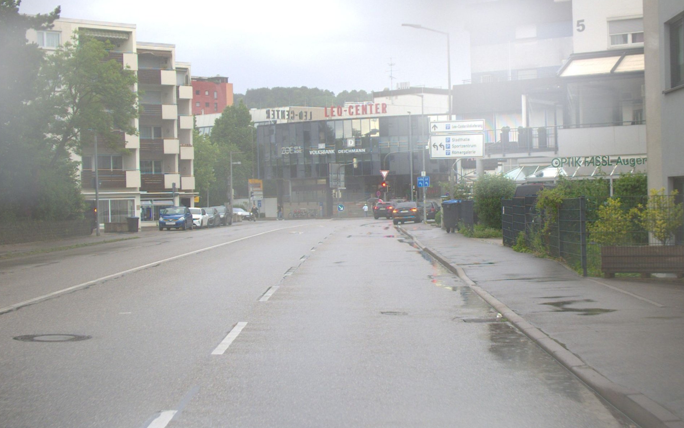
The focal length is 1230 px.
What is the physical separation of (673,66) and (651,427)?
16.1m

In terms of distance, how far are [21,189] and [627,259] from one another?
32.0 meters

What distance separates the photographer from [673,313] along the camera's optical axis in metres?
14.8

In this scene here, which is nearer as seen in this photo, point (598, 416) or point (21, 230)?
point (598, 416)

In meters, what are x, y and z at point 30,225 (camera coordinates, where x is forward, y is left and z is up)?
(47.86, 12.11, -0.45)

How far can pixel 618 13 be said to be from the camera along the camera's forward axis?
5425cm

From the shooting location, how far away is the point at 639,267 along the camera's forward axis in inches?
829

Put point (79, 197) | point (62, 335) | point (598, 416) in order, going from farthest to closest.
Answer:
point (79, 197) > point (62, 335) > point (598, 416)

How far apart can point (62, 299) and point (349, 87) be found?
111 ft

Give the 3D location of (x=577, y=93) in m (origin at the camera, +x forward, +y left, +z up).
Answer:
(53.47, -10.21, 5.17)

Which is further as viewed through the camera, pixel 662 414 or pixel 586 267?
pixel 586 267

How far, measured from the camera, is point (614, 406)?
29.1ft

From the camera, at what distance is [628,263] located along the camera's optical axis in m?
21.1

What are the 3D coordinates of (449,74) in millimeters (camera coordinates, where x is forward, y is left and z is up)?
(50083, -4345, 5629)

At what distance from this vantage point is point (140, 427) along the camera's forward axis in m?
8.08

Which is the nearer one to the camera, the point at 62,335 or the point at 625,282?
the point at 62,335

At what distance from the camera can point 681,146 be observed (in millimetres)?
22542

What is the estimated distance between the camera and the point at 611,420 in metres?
8.27

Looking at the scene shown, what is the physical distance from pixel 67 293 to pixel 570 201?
1008cm

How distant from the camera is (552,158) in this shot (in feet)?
202

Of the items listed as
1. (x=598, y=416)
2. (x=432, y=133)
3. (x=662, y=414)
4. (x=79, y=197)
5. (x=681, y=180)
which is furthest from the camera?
(x=79, y=197)

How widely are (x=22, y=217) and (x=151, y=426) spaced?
4134 centimetres

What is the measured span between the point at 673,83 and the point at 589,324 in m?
10.6
